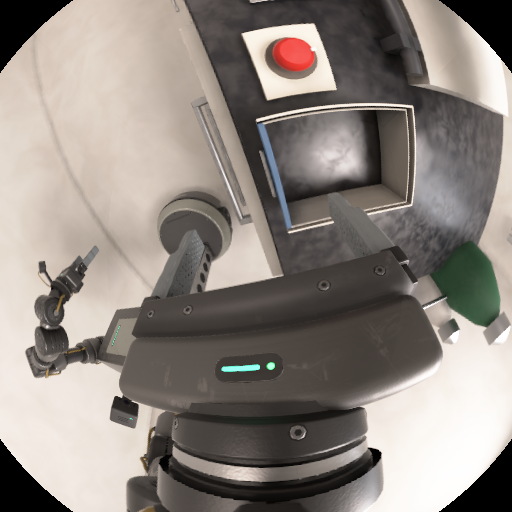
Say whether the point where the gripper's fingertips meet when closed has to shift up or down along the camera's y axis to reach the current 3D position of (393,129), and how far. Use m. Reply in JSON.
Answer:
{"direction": "up", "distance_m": 0.233}

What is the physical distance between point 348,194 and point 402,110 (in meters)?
0.237

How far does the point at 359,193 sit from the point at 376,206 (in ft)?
0.237

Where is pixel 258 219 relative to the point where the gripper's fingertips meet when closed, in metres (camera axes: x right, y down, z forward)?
(0.004, -0.090, 0.457)

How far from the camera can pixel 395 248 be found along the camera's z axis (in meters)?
0.072

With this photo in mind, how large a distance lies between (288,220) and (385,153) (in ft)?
0.972

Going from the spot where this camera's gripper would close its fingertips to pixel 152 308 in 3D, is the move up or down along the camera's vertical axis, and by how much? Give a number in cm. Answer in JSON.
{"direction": "down", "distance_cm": 5.2}

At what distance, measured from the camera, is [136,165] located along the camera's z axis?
1100mm

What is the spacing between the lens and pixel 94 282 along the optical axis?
1.231 m

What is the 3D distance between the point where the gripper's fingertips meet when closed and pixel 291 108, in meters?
0.325

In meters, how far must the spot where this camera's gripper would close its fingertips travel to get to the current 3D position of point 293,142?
0.309

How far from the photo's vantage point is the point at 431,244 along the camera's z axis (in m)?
0.527

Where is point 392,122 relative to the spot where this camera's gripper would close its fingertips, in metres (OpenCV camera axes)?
(0.274, -0.245, 0.097)

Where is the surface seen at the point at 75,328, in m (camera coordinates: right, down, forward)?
(-1.402, 0.563, 0.916)

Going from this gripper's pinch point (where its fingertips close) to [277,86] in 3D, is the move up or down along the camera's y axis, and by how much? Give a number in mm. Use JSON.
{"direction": "up", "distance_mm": 301}

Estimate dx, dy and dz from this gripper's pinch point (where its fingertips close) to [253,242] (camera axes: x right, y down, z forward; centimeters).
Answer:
(-2.5, -8.4, 142.4)

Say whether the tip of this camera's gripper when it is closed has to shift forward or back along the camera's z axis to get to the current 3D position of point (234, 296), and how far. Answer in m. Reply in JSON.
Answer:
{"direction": "back", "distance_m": 0.083}

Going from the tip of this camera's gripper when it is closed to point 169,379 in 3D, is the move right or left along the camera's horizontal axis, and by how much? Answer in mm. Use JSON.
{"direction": "left", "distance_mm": 31}

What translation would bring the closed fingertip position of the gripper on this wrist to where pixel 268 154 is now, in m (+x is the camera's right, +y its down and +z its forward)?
(0.016, -0.135, 0.124)

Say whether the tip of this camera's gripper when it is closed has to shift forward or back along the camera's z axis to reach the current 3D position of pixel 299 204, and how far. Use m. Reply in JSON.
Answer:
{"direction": "forward", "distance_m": 0.271}
